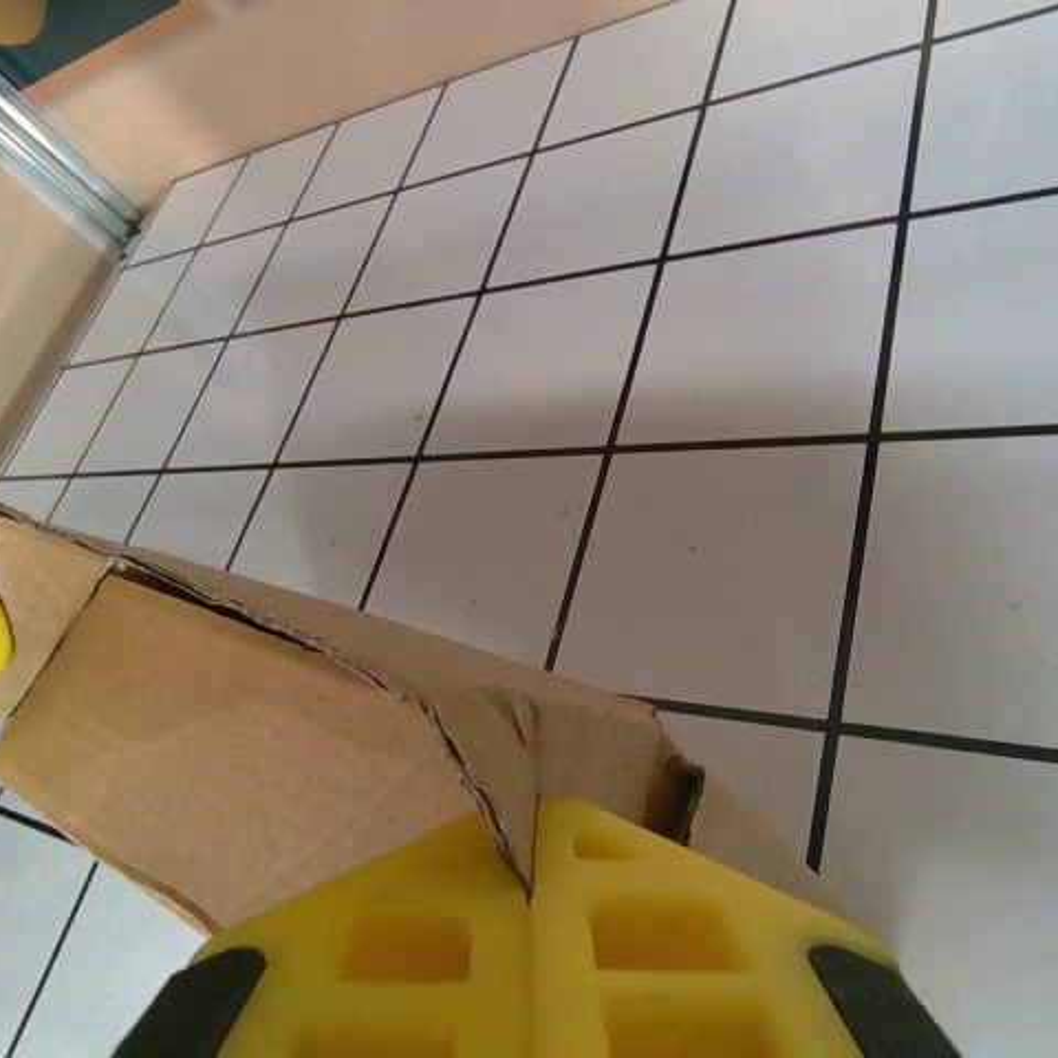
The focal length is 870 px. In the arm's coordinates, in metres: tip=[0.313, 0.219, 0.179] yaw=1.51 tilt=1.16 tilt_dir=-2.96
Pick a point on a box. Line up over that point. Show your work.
Box: pixel (247, 750)
Going straight down, the gripper lands at: (867, 1029)
Error right in the picture ~ -0.065 m
Error up in the picture ~ 0.033 m
Picture right, in the arm's axes = (cos(yaw), sin(yaw)) = (cos(1.51), sin(1.51)) = (0.061, 0.998)
Picture up, in the arm's axes = (-sin(yaw), cos(yaw)) = (-0.998, 0.061)
Move = error right * picture right + error up * picture up = -0.065 * (0.061, 0.998) + 0.033 * (-0.998, 0.061) = (-0.037, -0.063) m
Goal = tip + move = (0.313, 0.219) + (-0.037, -0.063) = (0.276, 0.156) m
Distance to move = sqrt((-0.037)**2 + (-0.063)**2) = 0.073 m
Already lined up (within 0.02 m)? 0.073 >= 0.02, so no
